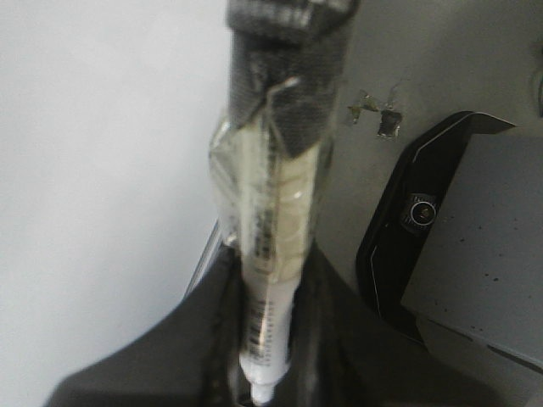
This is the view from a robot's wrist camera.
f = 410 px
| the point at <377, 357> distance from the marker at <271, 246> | 3.7 centimetres |
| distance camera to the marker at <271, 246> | 10.0 centimetres |
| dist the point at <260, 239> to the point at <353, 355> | 3.7 centimetres |
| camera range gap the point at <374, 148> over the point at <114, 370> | 98.6 centimetres |
